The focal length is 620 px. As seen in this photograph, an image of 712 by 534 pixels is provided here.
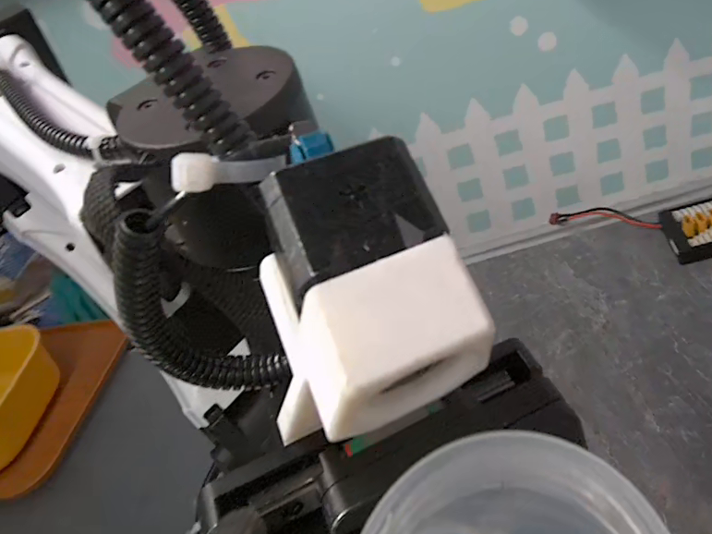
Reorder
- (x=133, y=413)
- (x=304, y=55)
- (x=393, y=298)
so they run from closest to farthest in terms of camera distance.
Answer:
(x=393, y=298), (x=304, y=55), (x=133, y=413)

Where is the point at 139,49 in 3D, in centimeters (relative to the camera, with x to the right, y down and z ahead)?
(-4.7, -4.6, 14.7)

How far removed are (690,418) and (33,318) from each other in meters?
0.848

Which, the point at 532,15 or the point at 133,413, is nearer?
the point at 532,15

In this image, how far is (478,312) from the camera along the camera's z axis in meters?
0.114

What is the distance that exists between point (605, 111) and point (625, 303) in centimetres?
23.4

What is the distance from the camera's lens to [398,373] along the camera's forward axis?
0.373 ft

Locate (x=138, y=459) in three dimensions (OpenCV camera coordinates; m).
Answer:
(-0.213, 0.180, 0.716)

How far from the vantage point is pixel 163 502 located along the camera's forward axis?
2.178 ft

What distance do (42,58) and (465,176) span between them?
18.77 inches

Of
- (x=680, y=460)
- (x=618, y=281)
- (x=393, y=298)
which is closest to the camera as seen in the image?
(x=393, y=298)

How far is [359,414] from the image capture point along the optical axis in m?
0.120

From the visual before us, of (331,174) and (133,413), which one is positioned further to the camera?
(133,413)

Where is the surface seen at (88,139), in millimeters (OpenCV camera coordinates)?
(-134, -64, 349)

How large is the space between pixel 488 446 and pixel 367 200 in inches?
1.93

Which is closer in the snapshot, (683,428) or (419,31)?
(683,428)

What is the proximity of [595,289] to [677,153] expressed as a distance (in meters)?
0.244

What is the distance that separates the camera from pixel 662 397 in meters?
0.526

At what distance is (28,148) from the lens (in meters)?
0.377

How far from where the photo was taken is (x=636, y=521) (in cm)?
8.6

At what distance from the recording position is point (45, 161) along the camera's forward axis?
1.217 feet

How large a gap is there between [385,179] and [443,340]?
0.033 metres

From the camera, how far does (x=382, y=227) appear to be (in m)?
0.121
